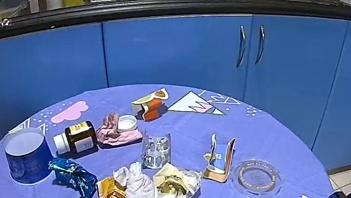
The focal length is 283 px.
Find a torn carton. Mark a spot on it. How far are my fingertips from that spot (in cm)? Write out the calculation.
Where the fingertips would meet: pixel (212, 195), depth: about 12.9 cm
Torn carton: pixel (220, 159), depth: about 44.2 cm
Forward = object depth - fingertip depth = 44.2 - 12.9 = 31.3 cm
Right of the fingertips: about 1.5 cm
Down from the fingertips: about 3.1 cm
Distance = sqrt(forward^2 + right^2 + down^2) = sqrt(31.3^2 + 1.5^2 + 3.1^2) = 31.5 cm
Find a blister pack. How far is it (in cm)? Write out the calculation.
Pixel: (156, 150)
Edge pixels: (142, 150), (170, 151)
Apparent span = sqrt((170 - 142)^2 + (151 - 150)^2) = 28 px
Actual span: about 4.5 cm
Depth = focal length * actual span / apparent span = 283 * 4.5 / 28 = 45.5 cm
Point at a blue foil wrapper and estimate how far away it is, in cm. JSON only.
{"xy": [73, 174], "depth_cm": 35.5}
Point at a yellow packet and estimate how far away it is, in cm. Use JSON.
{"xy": [111, 190], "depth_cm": 33.8}
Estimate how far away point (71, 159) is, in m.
0.41
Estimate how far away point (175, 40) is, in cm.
65.5
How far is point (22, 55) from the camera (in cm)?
53.6
